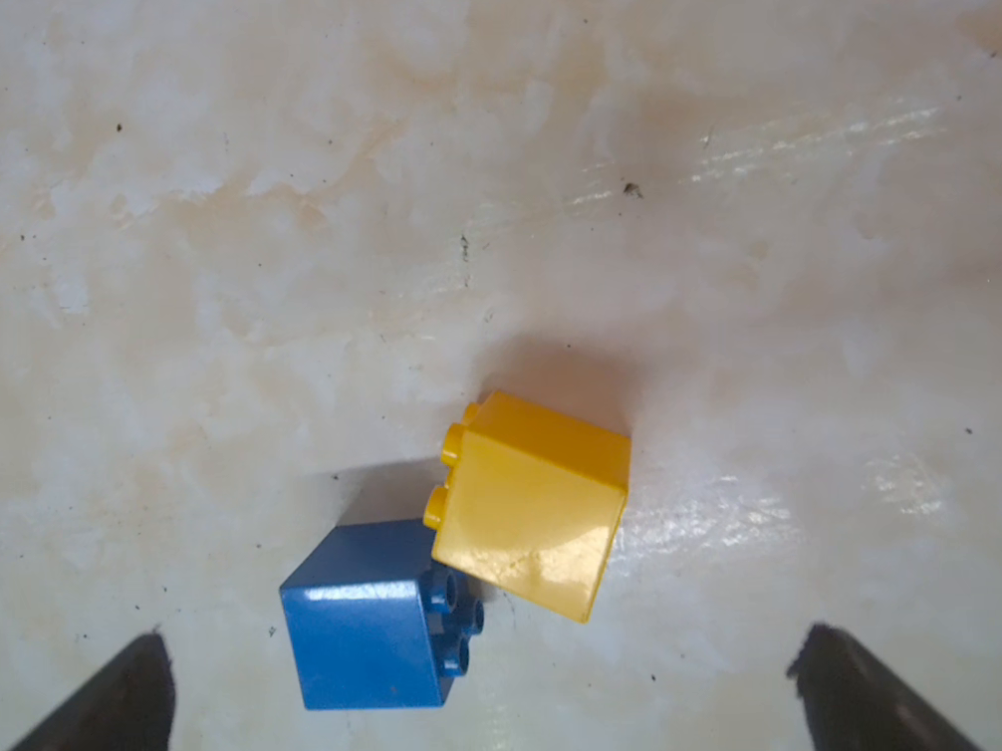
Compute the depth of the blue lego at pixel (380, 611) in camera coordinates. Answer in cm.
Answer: 16.4 centimeters
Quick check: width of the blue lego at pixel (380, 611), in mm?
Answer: 50 millimeters
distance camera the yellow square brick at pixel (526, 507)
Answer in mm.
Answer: 151 millimeters
